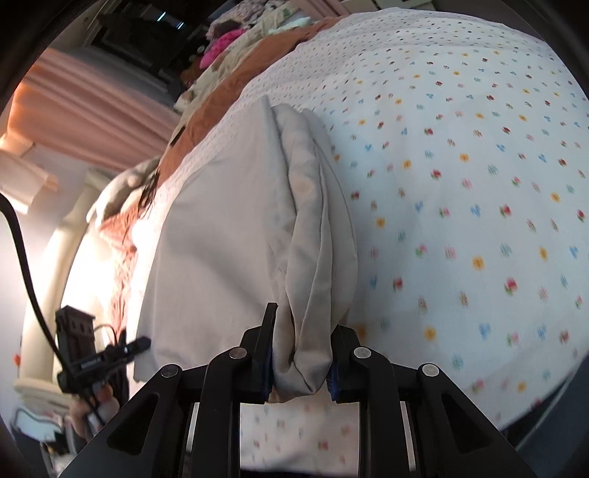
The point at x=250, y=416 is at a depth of 15 centimeters.
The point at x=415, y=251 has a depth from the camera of 12 centimeters.
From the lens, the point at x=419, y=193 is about 12 centimeters away.
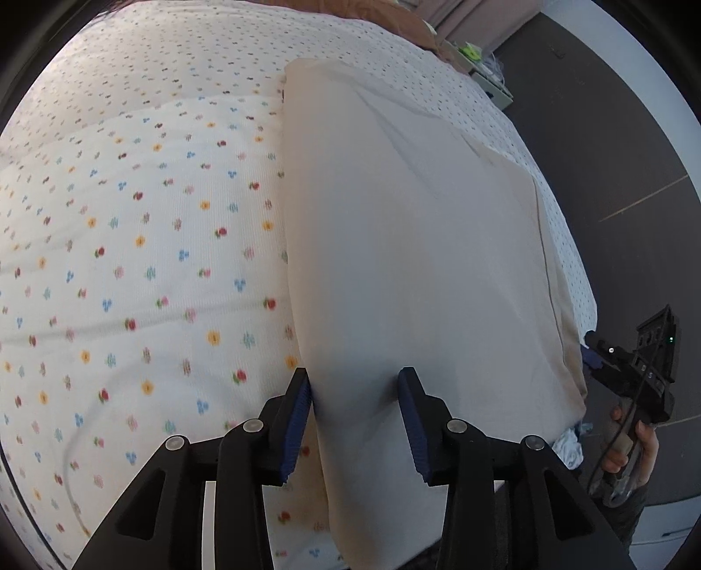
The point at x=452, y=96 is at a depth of 42 centimeters.
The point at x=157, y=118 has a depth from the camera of 14 centimeters.
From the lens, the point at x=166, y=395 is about 11 centimeters away.
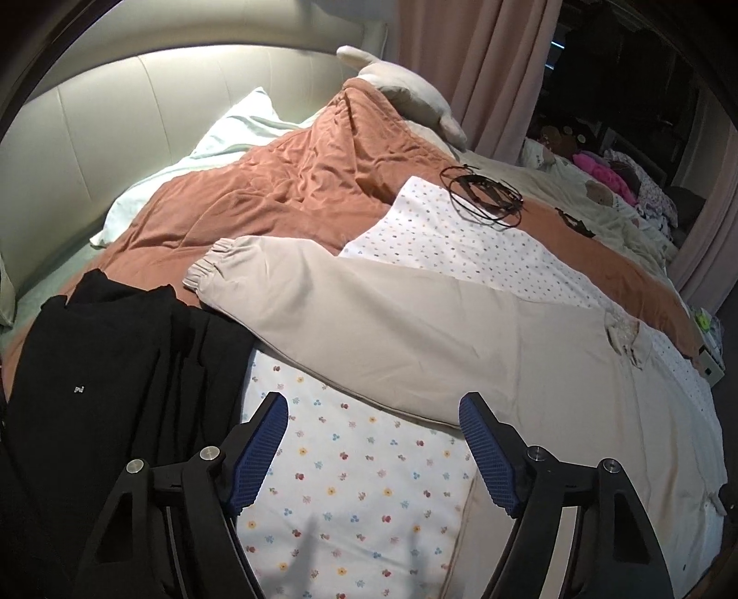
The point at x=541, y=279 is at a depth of 53 centimeters.
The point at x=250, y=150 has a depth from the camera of 57 centimeters.
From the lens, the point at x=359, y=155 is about 59 centimeters away.
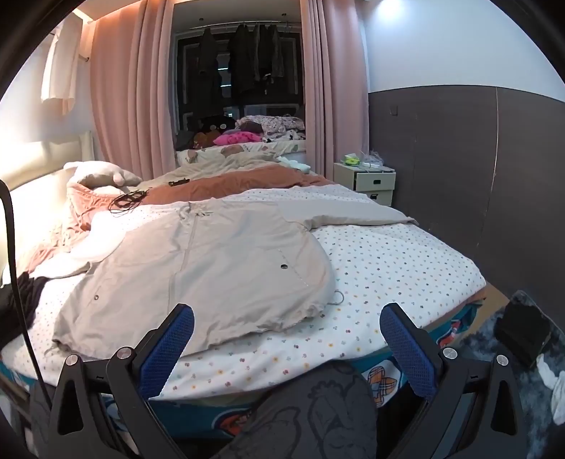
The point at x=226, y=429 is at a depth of 32 centimeters.
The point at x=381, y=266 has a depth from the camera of 47 centimeters.
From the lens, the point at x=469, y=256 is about 106 centimeters away.
